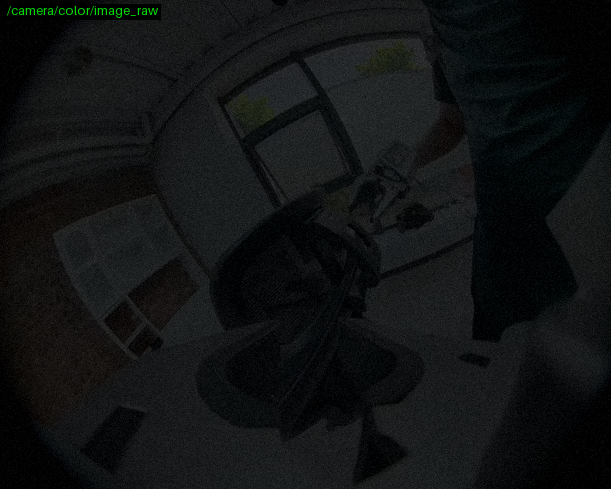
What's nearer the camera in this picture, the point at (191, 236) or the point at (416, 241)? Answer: point at (416, 241)
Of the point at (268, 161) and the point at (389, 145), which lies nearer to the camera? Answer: point at (389, 145)
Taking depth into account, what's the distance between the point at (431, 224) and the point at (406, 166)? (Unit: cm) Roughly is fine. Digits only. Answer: 134
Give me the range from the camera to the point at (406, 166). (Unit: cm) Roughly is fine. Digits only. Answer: 25
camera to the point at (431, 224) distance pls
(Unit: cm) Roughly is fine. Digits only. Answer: 114
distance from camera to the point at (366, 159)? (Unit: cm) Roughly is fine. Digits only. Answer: 120
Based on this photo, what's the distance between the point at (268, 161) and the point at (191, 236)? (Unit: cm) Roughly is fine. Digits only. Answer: 129
